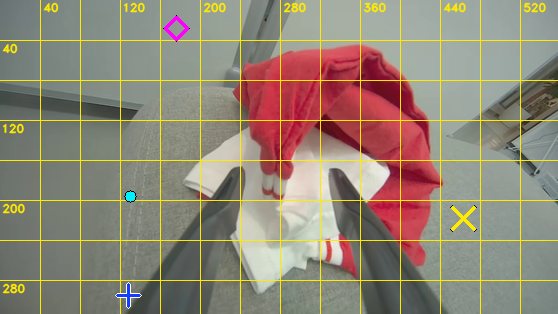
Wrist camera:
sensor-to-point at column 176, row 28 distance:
404 mm.
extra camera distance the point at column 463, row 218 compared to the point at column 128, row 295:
123 mm.
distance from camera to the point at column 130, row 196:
151 mm.
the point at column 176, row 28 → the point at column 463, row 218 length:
545 mm.
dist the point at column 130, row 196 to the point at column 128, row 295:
65 mm.
